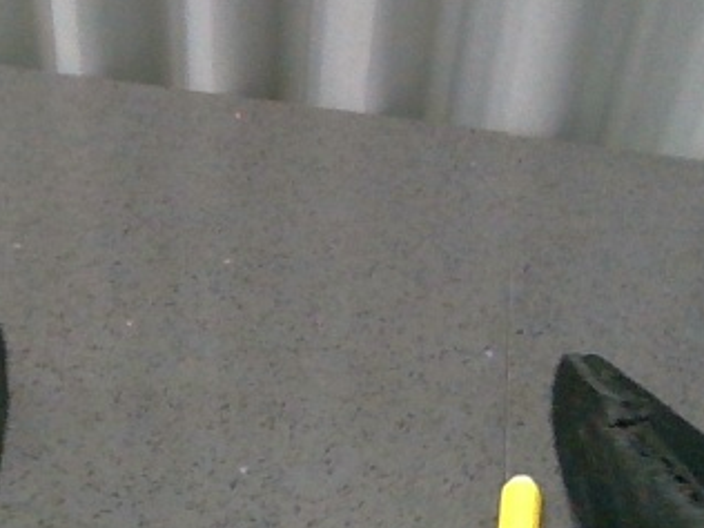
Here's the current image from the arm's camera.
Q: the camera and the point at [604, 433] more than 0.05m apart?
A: Yes.
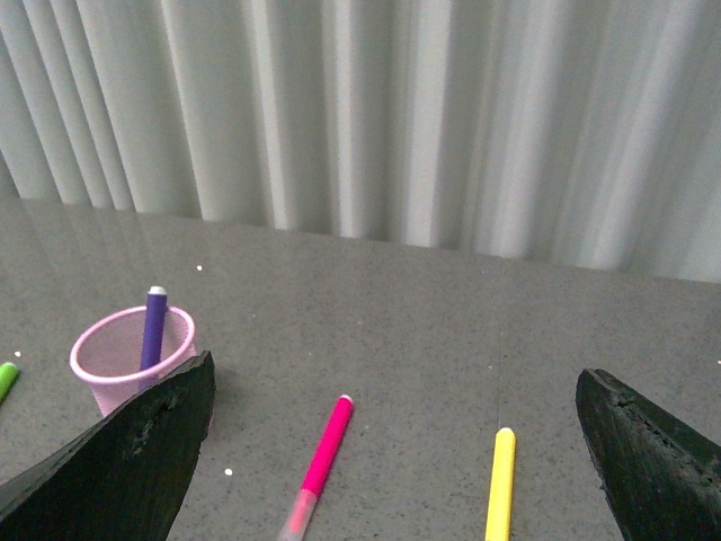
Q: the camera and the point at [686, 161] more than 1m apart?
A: No.
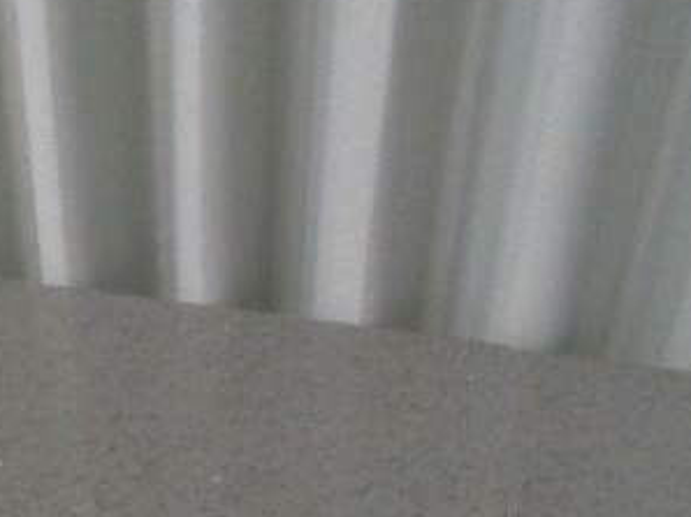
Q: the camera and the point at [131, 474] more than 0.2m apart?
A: Yes.
